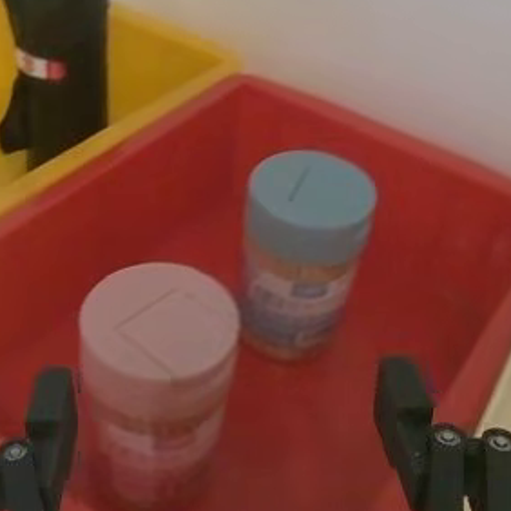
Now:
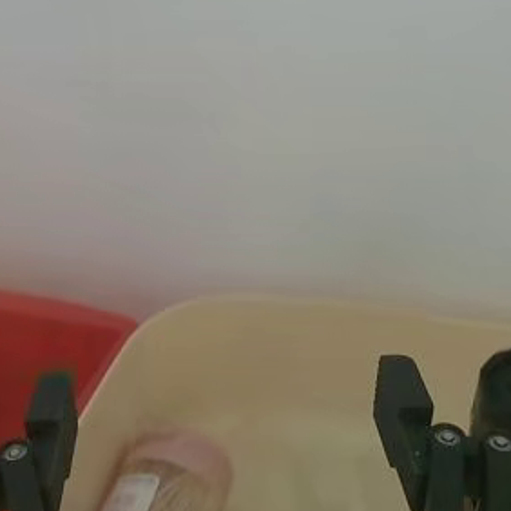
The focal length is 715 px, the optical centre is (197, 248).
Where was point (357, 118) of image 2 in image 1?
out of view
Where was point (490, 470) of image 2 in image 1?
on the gripper
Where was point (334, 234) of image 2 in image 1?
out of view
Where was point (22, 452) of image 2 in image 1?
on the gripper
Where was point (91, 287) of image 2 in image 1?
[486, 155]
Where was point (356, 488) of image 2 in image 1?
out of view
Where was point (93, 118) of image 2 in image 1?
out of view
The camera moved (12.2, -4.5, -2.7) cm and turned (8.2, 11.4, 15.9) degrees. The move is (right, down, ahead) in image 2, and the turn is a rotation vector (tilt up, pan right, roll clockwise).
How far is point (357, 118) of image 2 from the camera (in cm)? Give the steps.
Match in image 1: out of view, so can't triangulate
Depth ≈ 30.3 cm
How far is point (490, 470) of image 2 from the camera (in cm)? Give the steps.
Match in image 1: it moves with the camera, so can't triangulate
Depth ≈ 14.0 cm
